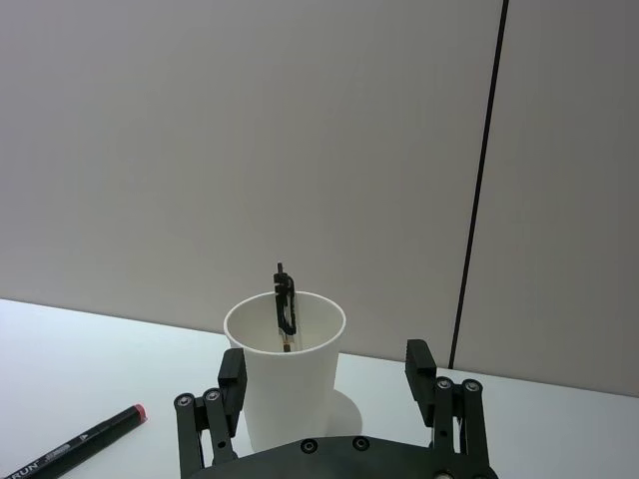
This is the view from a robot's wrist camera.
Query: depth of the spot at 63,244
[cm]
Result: 48.3 centimeters
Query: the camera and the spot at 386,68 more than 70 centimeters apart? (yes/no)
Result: no
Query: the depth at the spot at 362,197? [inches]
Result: 14.5 inches
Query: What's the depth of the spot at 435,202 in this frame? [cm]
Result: 35.4 centimeters
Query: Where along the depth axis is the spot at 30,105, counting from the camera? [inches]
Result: 16.5 inches
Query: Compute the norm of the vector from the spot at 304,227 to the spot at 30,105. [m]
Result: 0.325 meters
